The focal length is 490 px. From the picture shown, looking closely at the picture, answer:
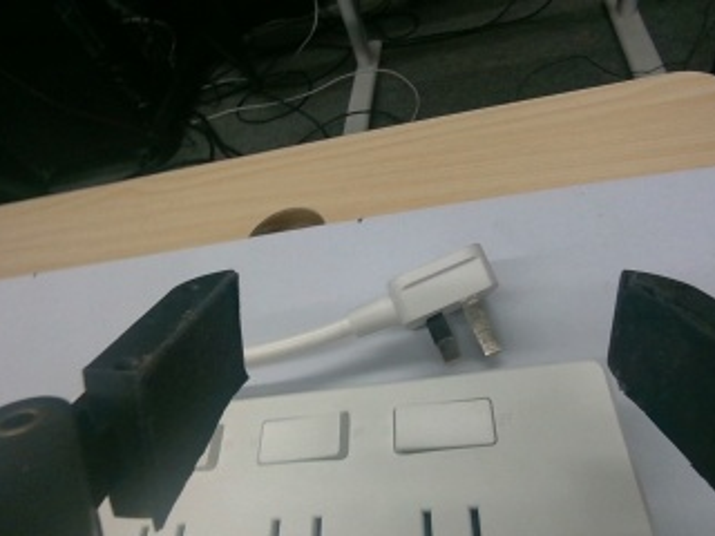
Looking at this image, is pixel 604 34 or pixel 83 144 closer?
pixel 604 34

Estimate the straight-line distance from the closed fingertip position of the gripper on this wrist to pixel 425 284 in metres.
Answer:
0.050

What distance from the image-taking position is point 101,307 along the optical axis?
258 mm

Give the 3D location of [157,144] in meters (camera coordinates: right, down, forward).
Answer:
(-0.647, -0.403, 1.605)

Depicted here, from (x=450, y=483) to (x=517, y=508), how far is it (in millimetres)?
18

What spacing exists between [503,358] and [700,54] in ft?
4.616

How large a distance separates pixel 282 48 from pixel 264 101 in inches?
12.61

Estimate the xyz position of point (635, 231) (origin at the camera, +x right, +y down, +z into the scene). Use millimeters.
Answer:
(111, -15, 188)

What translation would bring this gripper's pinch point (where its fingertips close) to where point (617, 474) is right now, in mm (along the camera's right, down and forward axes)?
(53, 47, 9)

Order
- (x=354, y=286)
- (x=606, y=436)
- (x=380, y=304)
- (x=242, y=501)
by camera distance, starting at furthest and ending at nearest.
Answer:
1. (x=354, y=286)
2. (x=380, y=304)
3. (x=242, y=501)
4. (x=606, y=436)

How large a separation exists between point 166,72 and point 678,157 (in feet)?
5.972

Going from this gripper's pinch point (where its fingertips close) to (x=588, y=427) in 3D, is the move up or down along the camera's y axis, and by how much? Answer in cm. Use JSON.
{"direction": "down", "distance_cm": 3.7}

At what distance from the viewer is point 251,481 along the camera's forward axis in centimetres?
15.0

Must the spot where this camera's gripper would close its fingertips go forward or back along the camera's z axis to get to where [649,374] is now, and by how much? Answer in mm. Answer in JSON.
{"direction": "back", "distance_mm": 28}

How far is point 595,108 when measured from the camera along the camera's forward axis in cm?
26.7

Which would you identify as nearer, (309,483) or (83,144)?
(309,483)

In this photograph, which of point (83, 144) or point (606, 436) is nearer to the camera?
point (606, 436)

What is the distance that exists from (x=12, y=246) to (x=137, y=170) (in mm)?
1391

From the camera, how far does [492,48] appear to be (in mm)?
1465

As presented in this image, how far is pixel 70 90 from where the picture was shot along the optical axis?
143.9 centimetres

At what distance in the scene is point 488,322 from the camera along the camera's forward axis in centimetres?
17.1

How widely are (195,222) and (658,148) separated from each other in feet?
0.880

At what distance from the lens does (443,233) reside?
216mm

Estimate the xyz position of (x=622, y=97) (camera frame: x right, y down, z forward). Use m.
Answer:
(0.149, -0.096, 0.265)

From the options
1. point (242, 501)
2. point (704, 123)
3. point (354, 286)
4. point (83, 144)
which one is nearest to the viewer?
point (242, 501)

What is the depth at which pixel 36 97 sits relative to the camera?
1.405 m

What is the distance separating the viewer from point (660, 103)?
0.254 meters
